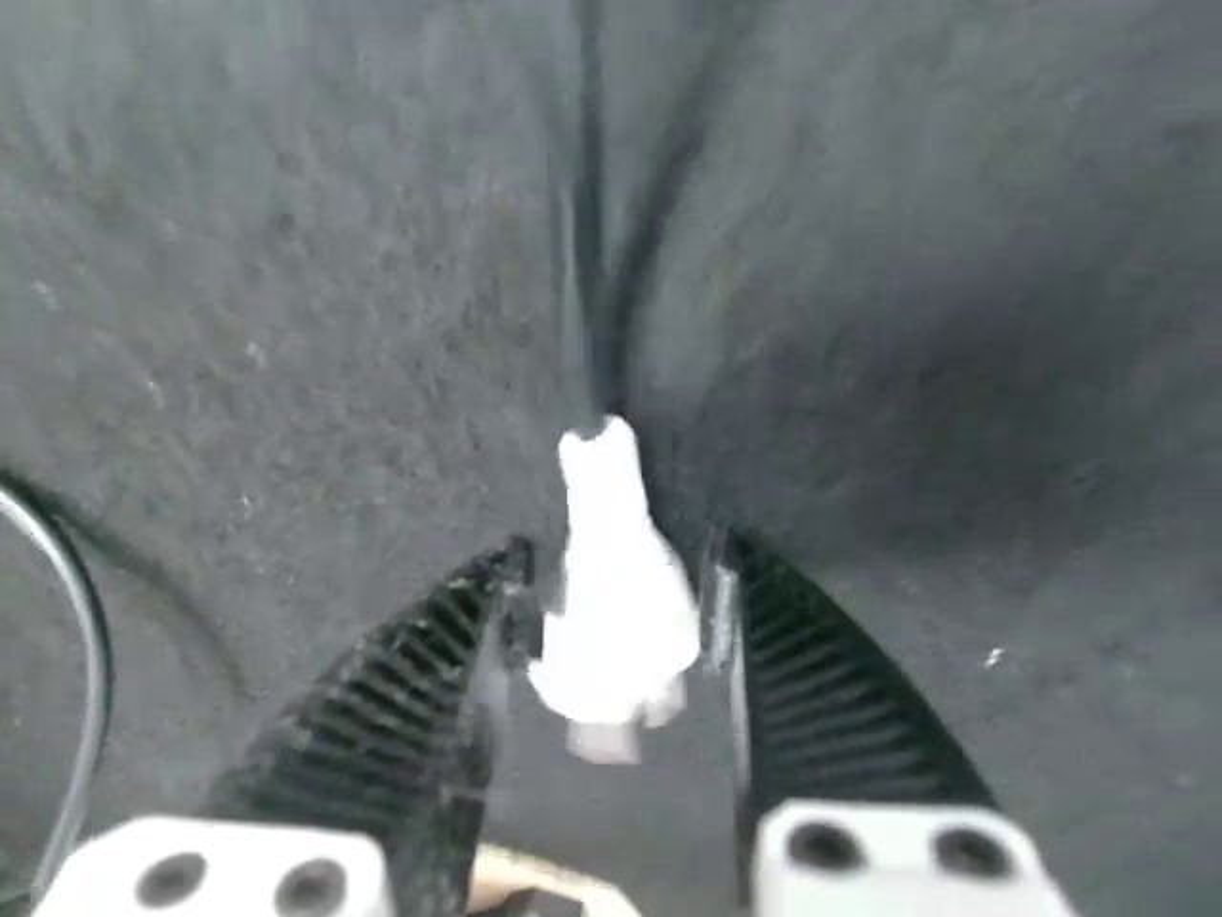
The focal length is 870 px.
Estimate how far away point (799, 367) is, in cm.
10.3
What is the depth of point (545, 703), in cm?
15.0
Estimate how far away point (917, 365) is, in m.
0.101
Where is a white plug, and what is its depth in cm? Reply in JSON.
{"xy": [621, 640], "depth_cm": 11.7}
